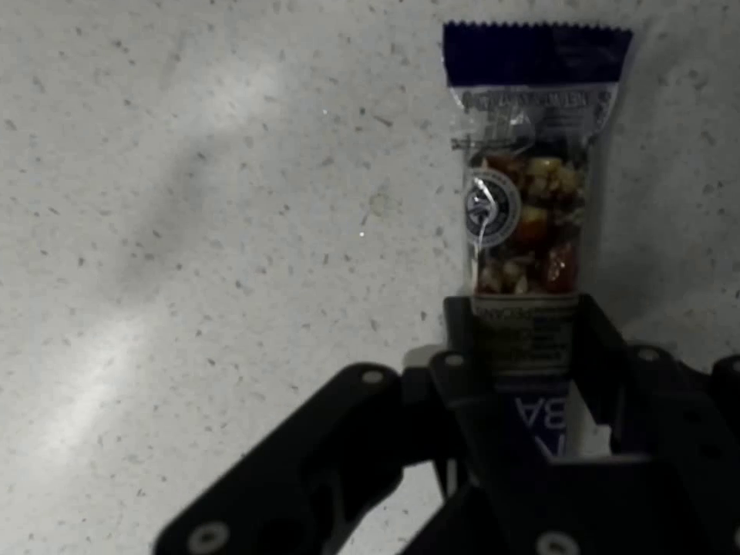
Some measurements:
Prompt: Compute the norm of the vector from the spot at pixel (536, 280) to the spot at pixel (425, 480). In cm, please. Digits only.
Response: 9.3

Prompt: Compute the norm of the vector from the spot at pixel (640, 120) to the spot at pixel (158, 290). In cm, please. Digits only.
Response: 15.7

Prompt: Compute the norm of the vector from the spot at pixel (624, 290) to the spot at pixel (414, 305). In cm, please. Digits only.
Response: 6.5

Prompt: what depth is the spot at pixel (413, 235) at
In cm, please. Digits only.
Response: 17.2

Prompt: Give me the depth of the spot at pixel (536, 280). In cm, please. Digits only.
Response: 14.4

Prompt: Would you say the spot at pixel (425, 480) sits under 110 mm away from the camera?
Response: No.

